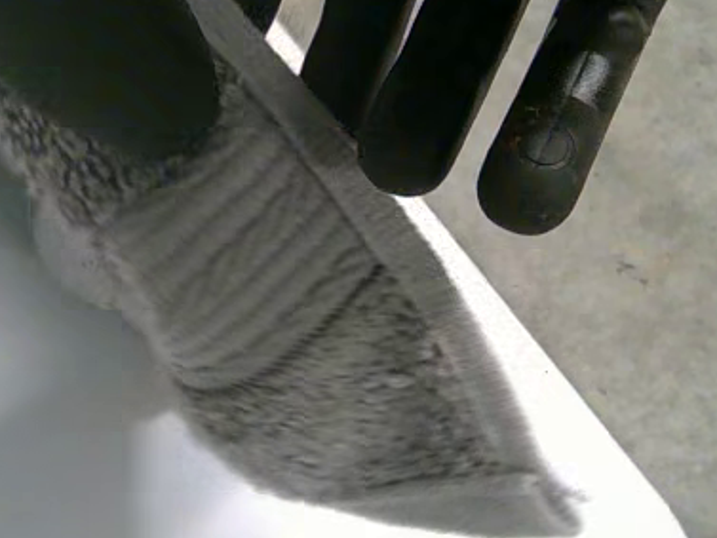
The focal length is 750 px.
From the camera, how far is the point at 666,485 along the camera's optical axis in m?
0.710

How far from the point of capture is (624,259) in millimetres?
670

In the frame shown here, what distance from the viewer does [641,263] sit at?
666mm

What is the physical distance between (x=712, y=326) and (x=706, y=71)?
0.212 m

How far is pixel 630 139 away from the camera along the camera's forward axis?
64.2 centimetres

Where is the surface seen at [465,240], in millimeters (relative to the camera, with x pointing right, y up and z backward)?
(100, 28, -721)

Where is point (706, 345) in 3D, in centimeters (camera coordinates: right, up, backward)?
(29.3, -6.3, -66.4)

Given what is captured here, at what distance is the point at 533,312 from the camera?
71.5cm

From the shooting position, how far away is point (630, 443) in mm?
711

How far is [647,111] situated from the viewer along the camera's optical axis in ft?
2.067

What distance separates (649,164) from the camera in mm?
641

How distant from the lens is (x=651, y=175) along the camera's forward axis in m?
0.643

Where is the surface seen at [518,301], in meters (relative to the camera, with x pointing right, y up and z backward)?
(0.147, -0.029, -0.718)
